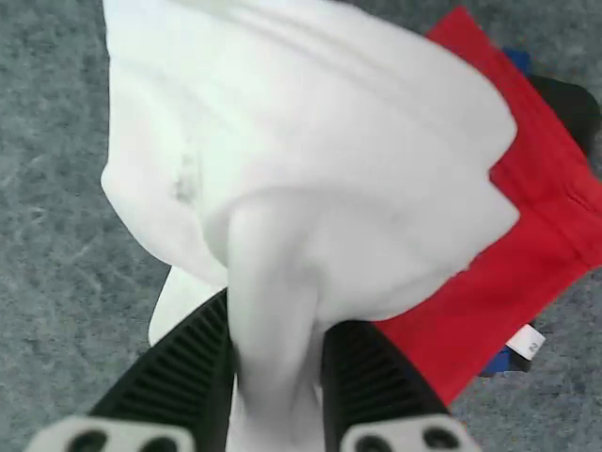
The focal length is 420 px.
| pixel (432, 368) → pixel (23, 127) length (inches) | 10 |
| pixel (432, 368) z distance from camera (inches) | 8 |
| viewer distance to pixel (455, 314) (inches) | 8 |
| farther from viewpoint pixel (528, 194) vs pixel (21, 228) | pixel (21, 228) |
